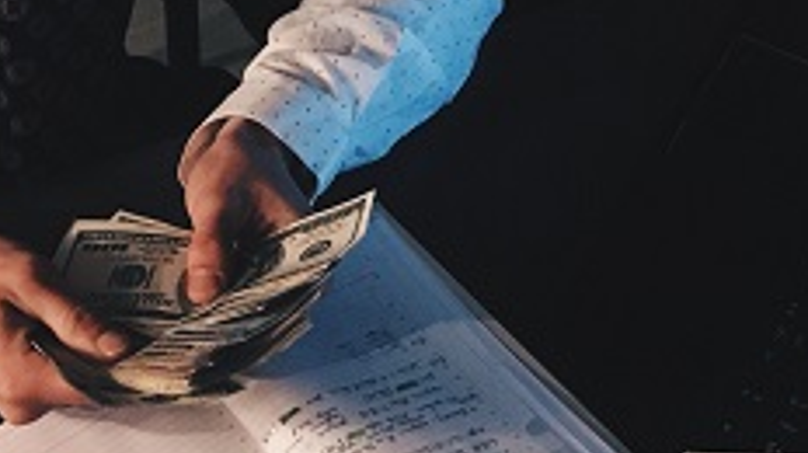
### The banknote at x=182, y=325 — how long is it? A rough figure will do.
It measures roughly 15 centimetres.

### What's the range from the camera to the notebook page at x=423, y=430? A rough figure will do.
The depth is 131 centimetres.

### Measure the banknote at x=182, y=325 to the notebook page at x=423, y=430, straight line. A rough figure will do.
About 13 centimetres, straight-line.

